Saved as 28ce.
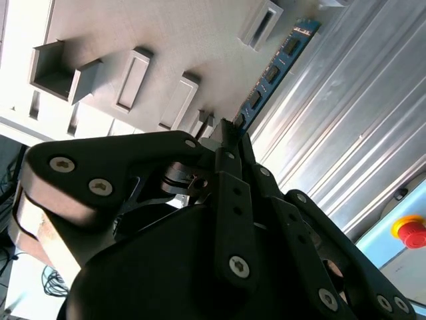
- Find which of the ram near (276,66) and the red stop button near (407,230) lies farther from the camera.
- Probably the red stop button.
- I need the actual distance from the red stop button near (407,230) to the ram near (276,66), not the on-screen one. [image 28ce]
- Around 0.260 m.
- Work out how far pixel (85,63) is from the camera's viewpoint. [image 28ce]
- Around 0.240 m.
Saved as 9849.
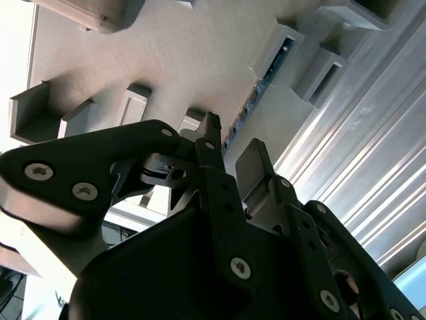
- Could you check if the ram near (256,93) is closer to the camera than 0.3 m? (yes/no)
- yes
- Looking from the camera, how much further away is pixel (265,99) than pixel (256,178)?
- Just about 0.068 m.
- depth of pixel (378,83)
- Close to 0.203 m.
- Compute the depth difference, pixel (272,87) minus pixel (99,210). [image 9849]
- Close to 0.133 m.
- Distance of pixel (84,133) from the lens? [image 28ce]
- 0.285 m or so.
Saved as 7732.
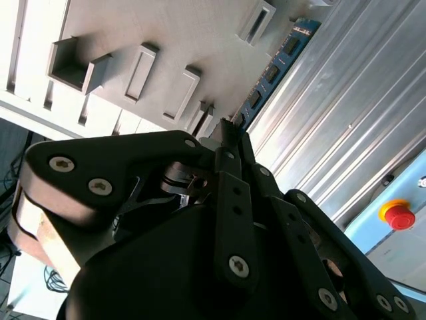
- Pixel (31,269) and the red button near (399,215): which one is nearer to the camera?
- Looks like the red button near (399,215).
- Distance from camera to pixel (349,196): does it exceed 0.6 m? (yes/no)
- no
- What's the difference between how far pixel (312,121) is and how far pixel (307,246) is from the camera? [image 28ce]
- 0.188 m farther.
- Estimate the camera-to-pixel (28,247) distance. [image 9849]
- Roughly 0.066 m from the viewpoint.
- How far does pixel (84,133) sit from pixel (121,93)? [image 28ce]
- Looks like 0.075 m.
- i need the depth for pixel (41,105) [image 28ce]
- About 0.269 m.
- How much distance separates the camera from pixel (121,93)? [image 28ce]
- That's 0.245 m.
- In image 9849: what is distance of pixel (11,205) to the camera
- 0.064 m, roughly.
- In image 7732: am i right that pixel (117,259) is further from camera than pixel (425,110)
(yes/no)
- no
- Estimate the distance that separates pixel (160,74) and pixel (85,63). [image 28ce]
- They're about 0.069 m apart.
